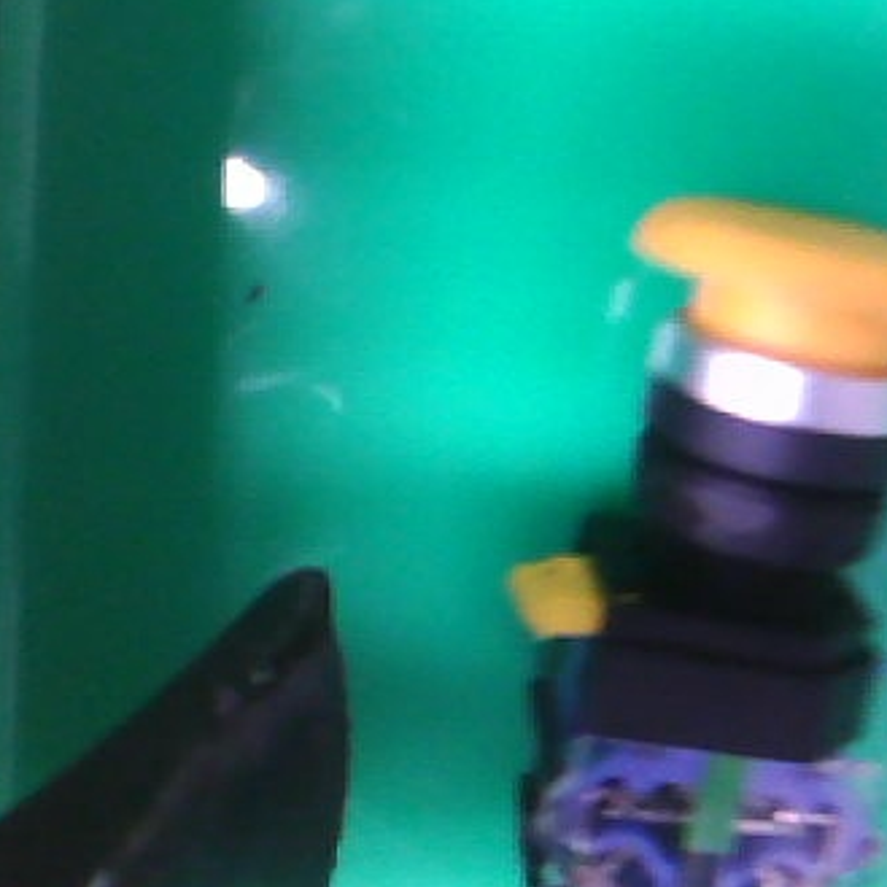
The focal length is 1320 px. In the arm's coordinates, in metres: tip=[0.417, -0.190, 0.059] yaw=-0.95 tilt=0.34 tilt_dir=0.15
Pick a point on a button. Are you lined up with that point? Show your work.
Button: at (753, 572)
Spot straight below the gripper: (641, 659)
Error right in the picture ≈ 0.011 m
Error up in the picture ≈ 0.007 m
Picture right, in the arm's axes = (cos(yaw), sin(yaw)) = (cos(-0.95), sin(-0.95)) = (0.582, -0.813)
Picture up, in the arm's axes = (-sin(yaw), cos(yaw)) = (0.813, 0.582)
Move = error right × picture right + error up × picture up = 0.011 × (0.582, -0.813) + 0.007 × (0.813, 0.582) = (0.012, -0.005) m
Goal = tip + move = (0.417, -0.190) + (0.012, -0.005) = (0.429, -0.195) m
Length of the move = √(0.012² + (-0.005)²) = 0.013 m
Lined up (within 0.02 m)? 0.013 < 0.02, so yes
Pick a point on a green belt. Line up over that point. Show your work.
Green belt: at (572, 6)
Spot straight below the gripper: (641, 659)
Error right in the picture ≈ -0.002 m
Error up in the picture ≈ 0.061 m
Picture right, in the arm's axes = (cos(yaw), sin(yaw)) = (cos(-0.95), sin(-0.95)) = (0.582, -0.813)
Picture up, in the arm's axes = (-sin(yaw), cos(yaw)) = (0.813, 0.582)
Move = error right × picture right + error up × picture up = -0.002 × (0.582, -0.813) + 0.061 × (0.813, 0.582) = (0.048, 0.037) m
Goal = tip + move = (0.417, -0.190) + (0.048, 0.037) = (0.465, -0.153) m
Length of the move = √(0.048² + 0.037²) = 0.061 m
Lined up already (within 0.02 m)? 0.061 ≥ 0.02, so no
